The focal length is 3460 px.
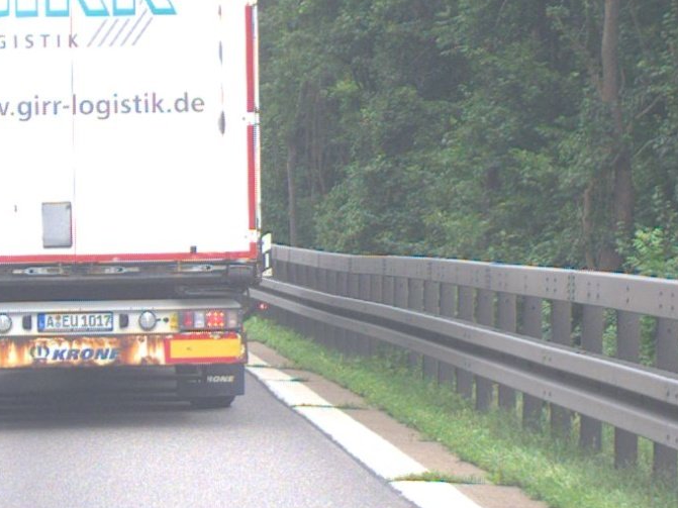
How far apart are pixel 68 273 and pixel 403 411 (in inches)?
183

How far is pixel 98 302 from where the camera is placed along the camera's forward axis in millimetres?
26532

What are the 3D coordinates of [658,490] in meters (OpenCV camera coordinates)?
(1.72, 1.27, 18.78)

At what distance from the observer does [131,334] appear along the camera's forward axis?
23203 mm

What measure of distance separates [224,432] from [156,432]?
0.49 metres

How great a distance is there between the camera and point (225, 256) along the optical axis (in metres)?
23.0

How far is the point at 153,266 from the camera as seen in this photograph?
22987mm

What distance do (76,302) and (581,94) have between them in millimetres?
22742

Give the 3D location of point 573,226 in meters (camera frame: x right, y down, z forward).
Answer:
(3.34, -0.39, 49.86)

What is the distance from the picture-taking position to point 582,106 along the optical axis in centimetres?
4856

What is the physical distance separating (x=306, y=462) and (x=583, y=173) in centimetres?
2440

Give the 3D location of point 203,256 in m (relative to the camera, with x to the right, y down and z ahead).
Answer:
(-0.90, 0.01, 22.95)

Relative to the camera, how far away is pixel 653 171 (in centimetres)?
4186

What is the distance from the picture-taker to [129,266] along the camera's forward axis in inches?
904

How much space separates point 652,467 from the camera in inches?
755

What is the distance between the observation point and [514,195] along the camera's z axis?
49329 mm

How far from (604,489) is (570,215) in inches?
1156
